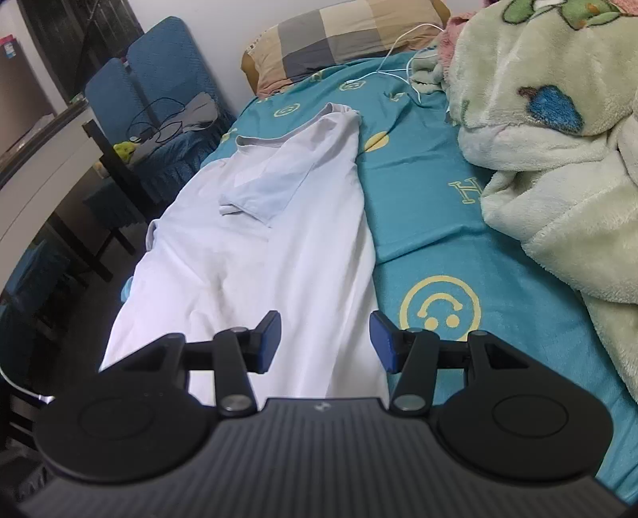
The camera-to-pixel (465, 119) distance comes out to 0.312 meters.
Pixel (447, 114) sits 0.456 meters from the camera.
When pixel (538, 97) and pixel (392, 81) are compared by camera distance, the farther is pixel (392, 81).
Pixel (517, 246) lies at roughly 0.270 meters from the camera.
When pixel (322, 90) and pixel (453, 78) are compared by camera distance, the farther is pixel (322, 90).
